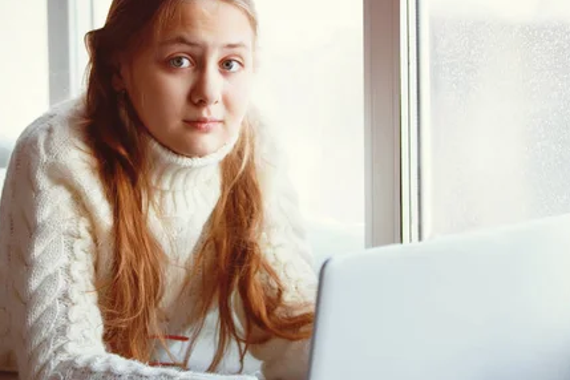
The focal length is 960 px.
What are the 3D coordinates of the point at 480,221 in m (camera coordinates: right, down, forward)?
(0.28, 0.04, 1.35)

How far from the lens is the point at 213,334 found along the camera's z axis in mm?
1375

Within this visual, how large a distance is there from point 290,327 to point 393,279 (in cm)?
53

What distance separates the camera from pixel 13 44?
2.29 metres

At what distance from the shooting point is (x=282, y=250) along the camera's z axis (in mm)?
1380

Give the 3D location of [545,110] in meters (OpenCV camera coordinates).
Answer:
(0.34, -0.10, 1.24)

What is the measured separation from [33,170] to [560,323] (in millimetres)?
660

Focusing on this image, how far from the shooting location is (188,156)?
1.27 m

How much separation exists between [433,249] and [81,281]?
51 cm

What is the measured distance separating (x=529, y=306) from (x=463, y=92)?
50 cm

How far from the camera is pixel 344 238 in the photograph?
63.8 inches

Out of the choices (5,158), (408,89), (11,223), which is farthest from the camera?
(5,158)

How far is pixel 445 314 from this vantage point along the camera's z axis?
2.83ft

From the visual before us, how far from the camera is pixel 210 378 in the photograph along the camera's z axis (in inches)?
41.0

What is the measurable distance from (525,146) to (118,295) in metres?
0.57

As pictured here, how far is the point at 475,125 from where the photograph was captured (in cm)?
135

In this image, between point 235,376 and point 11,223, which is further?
point 11,223

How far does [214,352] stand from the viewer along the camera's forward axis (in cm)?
137

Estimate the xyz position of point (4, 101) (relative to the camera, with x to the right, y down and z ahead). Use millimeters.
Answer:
(-663, -209, 2284)

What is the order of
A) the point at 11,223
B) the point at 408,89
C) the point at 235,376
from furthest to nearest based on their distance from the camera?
the point at 408,89, the point at 11,223, the point at 235,376

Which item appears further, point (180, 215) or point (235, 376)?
point (180, 215)

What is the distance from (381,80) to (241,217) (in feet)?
1.02
